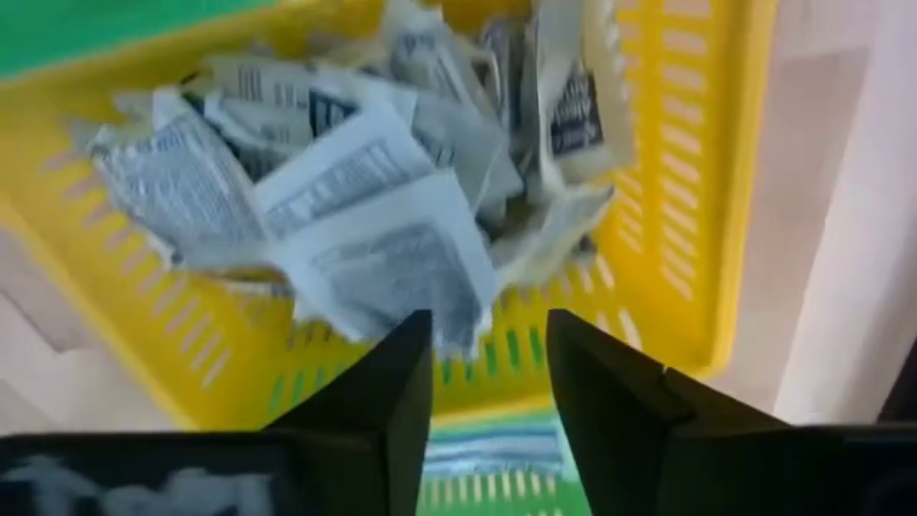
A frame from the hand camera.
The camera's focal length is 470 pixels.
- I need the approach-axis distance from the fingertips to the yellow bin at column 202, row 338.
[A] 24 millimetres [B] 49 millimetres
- A
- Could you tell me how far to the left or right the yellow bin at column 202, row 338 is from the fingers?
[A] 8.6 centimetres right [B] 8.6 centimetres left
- B
